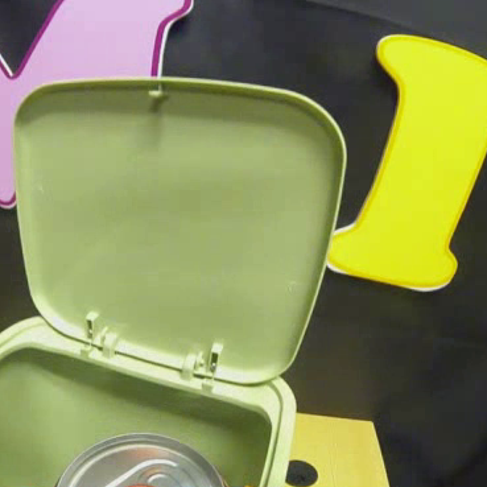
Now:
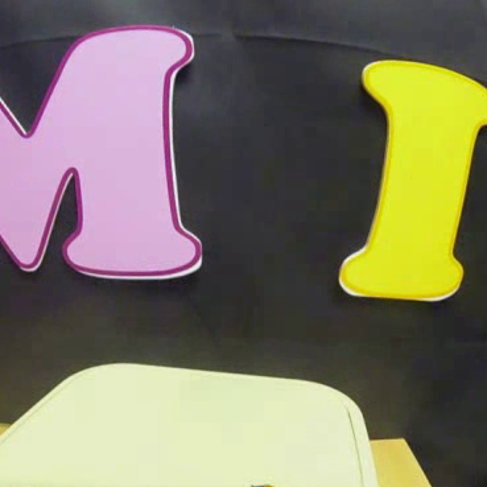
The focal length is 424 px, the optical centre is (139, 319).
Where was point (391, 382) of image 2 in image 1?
[364, 364]
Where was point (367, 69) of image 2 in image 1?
[383, 40]
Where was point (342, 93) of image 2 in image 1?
[353, 62]
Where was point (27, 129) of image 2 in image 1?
[13, 71]
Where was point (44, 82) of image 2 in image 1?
[35, 26]
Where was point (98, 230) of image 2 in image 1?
hidden
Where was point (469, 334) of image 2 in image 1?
[454, 330]
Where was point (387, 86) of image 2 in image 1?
[402, 60]
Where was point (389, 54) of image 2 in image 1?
[412, 30]
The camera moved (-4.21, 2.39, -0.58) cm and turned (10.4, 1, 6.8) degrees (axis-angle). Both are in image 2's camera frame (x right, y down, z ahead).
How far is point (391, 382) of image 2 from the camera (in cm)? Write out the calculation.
Same point in image 1: (364, 364)
Lens distortion: too large to triangulate
Depth by eye: about 47.3 cm
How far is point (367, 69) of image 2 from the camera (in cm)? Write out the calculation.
Same point in image 1: (383, 40)
Lens distortion: too large to triangulate
Depth by eye: about 28.7 cm
